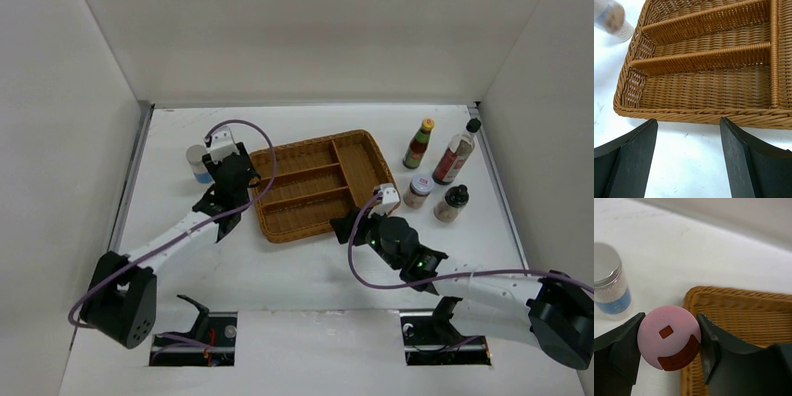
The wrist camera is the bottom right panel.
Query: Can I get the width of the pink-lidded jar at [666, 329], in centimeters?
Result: 4.4 centimeters
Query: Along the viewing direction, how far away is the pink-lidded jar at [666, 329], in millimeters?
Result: 111 millimeters
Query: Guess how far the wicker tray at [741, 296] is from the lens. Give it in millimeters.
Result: 304 millimeters
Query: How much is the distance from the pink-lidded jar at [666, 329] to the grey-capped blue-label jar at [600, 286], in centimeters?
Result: 11.7 centimeters
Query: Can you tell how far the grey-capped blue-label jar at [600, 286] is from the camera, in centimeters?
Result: 18.7 centimeters
